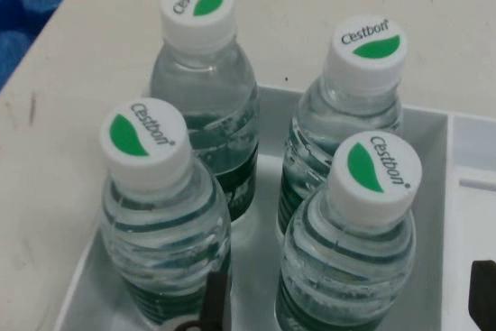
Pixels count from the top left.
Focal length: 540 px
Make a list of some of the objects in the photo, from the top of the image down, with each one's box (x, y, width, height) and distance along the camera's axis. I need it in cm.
1. clear plastic water bottle: [150, 0, 109, 221]; 24.1 cm
2. clear plastic water bottle: [278, 15, 130, 220]; 22.8 cm
3. clear plastic water bottle: [100, 98, 131, 227]; 22.0 cm

